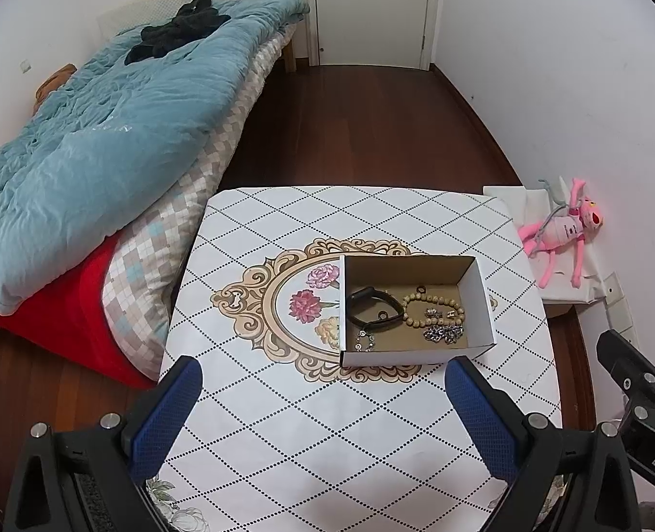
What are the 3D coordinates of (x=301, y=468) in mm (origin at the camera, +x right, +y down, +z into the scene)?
(-30, 236, 286)

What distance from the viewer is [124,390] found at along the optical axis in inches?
28.56

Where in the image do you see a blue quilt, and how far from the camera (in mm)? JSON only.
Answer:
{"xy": [92, 147], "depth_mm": 363}

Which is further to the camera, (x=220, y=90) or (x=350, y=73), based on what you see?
(x=350, y=73)

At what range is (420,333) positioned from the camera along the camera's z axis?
37.3 centimetres

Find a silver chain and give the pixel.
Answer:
(444, 333)

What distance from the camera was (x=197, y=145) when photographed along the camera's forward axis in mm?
527

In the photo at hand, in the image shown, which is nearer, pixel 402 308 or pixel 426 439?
pixel 426 439

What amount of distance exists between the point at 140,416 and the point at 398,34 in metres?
2.45

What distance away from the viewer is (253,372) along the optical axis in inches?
13.78

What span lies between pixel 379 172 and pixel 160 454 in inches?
49.69

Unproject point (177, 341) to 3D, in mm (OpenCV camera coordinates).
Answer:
(-211, 106, 370)

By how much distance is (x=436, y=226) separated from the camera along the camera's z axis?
0.47 metres

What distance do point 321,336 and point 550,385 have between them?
0.35 meters

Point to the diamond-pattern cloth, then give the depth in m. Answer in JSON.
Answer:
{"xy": [320, 451], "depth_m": 0.298}

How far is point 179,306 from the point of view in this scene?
40.0cm

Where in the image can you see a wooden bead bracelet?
(433, 309)

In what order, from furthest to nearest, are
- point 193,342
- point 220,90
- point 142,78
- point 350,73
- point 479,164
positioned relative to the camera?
1. point 350,73
2. point 479,164
3. point 142,78
4. point 220,90
5. point 193,342

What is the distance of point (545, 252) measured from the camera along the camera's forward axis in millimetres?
753

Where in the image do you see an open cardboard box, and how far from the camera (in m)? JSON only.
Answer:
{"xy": [479, 291], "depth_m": 0.337}

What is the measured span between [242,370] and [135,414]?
306mm

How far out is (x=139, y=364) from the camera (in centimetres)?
41.1

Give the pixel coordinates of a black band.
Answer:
(375,308)
